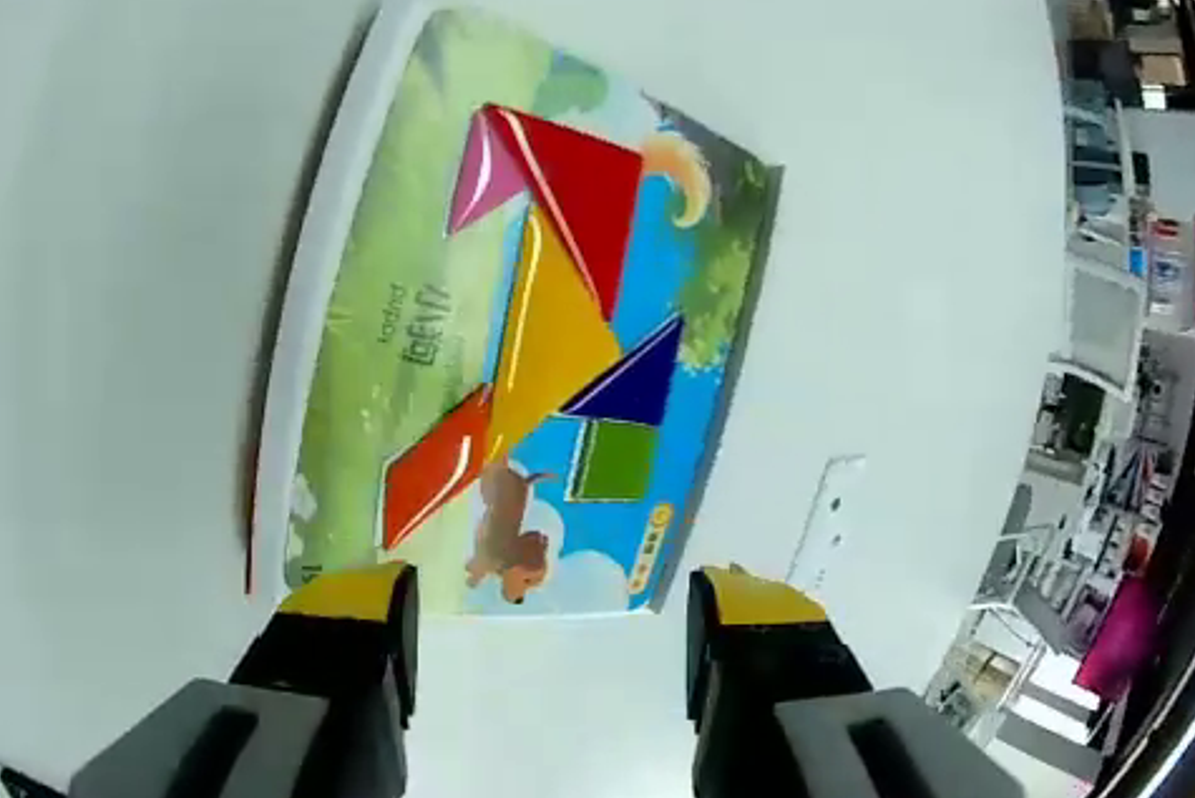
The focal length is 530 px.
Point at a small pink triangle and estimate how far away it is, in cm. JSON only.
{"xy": [489, 177], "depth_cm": 16.0}
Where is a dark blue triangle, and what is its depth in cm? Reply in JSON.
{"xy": [630, 391], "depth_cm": 19.1}
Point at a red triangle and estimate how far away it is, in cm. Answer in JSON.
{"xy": [579, 172], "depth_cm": 17.2}
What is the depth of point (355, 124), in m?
0.14
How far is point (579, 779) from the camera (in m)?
0.26
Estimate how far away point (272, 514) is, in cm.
14.3
